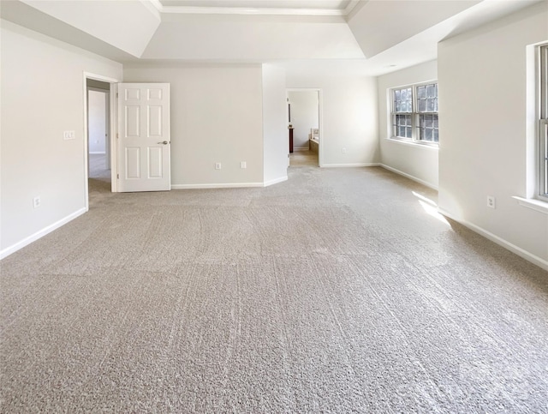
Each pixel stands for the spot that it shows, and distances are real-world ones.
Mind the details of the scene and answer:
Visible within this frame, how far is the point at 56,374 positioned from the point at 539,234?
3.63m

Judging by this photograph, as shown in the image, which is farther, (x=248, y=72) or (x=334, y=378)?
(x=248, y=72)

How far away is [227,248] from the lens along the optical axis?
379cm

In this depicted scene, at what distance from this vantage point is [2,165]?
141 inches

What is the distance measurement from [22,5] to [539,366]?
14.6 ft

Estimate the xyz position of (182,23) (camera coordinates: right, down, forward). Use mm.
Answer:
(-1275, -2562, 5336)

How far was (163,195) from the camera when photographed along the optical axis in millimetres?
6523

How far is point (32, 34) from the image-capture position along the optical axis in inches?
158

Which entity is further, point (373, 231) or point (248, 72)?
point (248, 72)

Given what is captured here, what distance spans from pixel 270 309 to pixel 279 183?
5057mm

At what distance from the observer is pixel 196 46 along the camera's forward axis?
587 centimetres

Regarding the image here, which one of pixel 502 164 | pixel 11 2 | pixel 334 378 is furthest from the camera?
pixel 502 164

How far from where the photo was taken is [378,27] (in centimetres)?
498

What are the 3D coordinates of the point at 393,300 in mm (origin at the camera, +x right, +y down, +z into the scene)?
(823, 643, 2629)

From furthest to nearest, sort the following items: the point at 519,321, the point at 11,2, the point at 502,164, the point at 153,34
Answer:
the point at 153,34 → the point at 502,164 → the point at 11,2 → the point at 519,321

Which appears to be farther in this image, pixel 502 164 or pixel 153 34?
pixel 153 34

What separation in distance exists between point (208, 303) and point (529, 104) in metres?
3.18

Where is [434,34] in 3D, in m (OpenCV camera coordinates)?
(1.85, -1.98, 4.39)

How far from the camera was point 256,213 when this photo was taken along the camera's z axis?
17.0 feet

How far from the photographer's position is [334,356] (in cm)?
201

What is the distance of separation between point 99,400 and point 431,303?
2.04 meters

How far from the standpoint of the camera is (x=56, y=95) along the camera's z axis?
4500mm

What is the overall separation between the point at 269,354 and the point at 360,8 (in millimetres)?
4473
